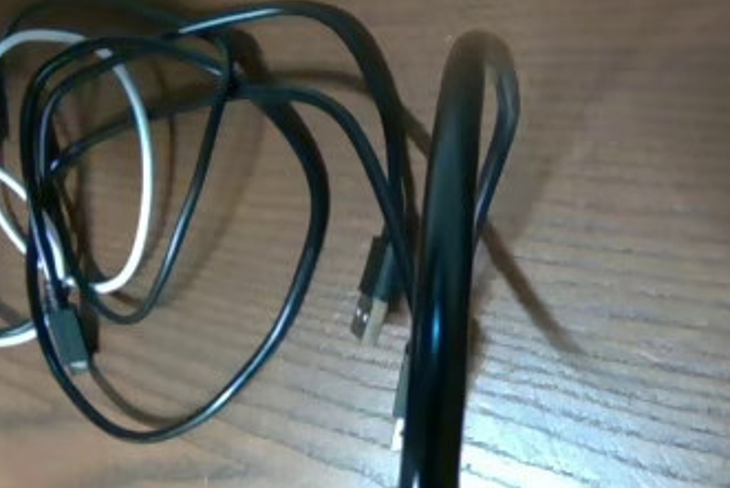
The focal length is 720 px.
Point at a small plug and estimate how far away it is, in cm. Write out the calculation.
Location: (378, 285)
Endpoints: (364, 343), (389, 252)
Size in the image = √((389 - 364)² + (343 - 252)²) = 94 px
True size ≈ 2.8 cm
Distance = focal length × true size / size in the image = 720 × 2.8 / 94 = 21.4 cm
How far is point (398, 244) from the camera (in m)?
0.197
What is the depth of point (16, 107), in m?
0.260
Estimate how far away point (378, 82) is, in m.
0.196
